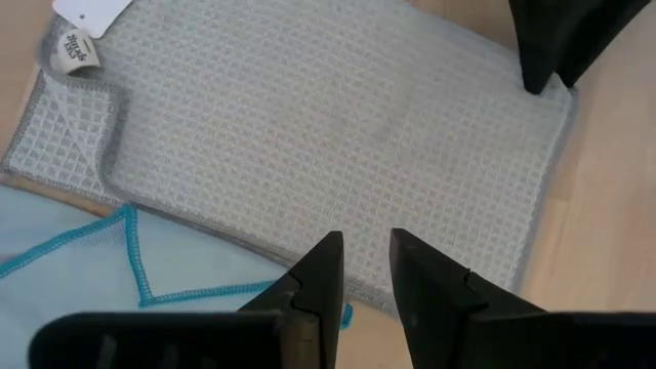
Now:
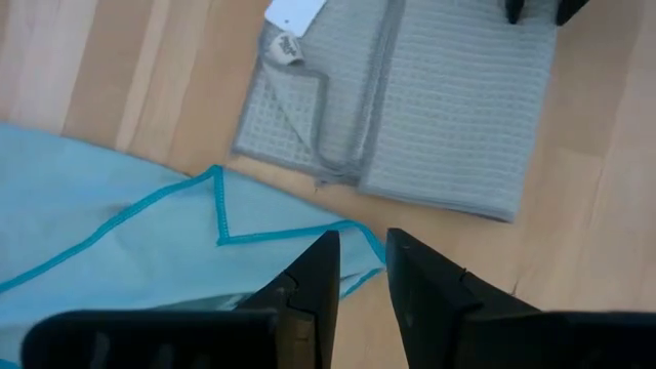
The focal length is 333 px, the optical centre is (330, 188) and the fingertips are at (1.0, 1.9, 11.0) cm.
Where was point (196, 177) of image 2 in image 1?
[107, 219]
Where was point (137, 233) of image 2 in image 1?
[24, 290]
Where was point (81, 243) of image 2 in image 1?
out of view
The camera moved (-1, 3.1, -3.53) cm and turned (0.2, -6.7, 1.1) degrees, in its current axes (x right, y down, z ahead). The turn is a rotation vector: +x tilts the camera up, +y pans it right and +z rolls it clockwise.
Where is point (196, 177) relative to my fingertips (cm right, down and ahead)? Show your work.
Same point in image 1: (107, 219)
Lens distortion: small
Without the rotation = (107, 219) rotated by (-0.2, 6.7, -1.1) degrees = (160, 222)
Shift in y = 222 - 177 = 45 px
Pixels from centre = 222 - 188 = 34 px
Depth = (focal length * move down - pixels from centre * move ahead) / shift = (333 * 3.1 - 34 * (-3.53)) / 45 = (1032.3 - (-120.02)) / 45 = 1152.32 / 45 = 25.6 cm
Right of the camera = (x - centre x) * depth / focal length = (196 - 330) * 25.6 / 333 = -10.3 cm
Down from the camera = (y - centre y) * depth / focal length = (177 - 188) * 25.6 / 333 = -0.8 cm
Offset = (right, down, depth) - fingertips = (-10.3, -0.8, 25.6) - (1.0, 1.9, 11.0) = (-11.3, -2.7, 14.6) cm
Is that point where the fingertips would close? no
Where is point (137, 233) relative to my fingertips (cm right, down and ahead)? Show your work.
Same point in image 1: (24, 290)
Lens distortion: small
Without the rotation = (24, 290) rotated by (-0.2, 6.7, -1.1) degrees = (91, 287)
Shift in y = 287 - 233 = 54 px
Pixels from centre = 287 - 188 = 99 px
Depth = (focal length * move down - pixels from centre * move ahead) / shift = (333 * 3.1 - 99 * (-3.53)) / 54 = (1032.3 - (-349.47)) / 54 = 1381.77 / 54 = 25.6 cm
Right of the camera: about -15.0 cm
Down from the camera: about 3.5 cm
Offset = (right, down, depth) - fingertips = (-15.0, 3.5, 25.6) - (1.0, 1.9, 11.0) = (-16.0, 1.6, 14.6) cm
Is that point where the fingertips would close? no
